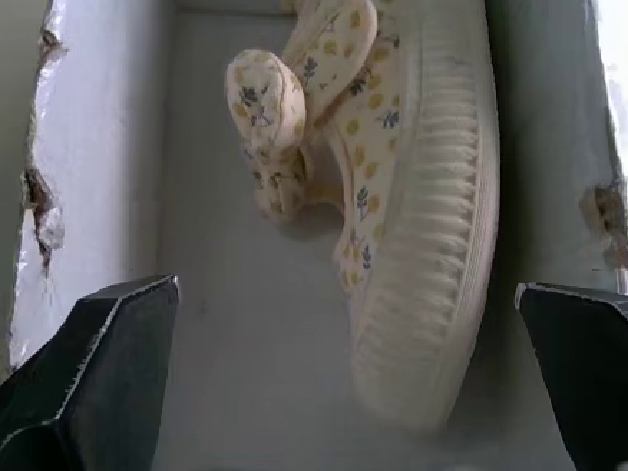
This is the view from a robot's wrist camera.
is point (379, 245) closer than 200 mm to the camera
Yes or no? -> yes
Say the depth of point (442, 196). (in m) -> 0.143 m
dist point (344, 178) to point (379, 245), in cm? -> 2.7 cm
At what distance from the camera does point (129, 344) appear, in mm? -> 75 mm
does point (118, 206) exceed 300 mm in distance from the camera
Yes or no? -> no
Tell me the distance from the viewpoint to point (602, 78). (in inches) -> 5.0 in
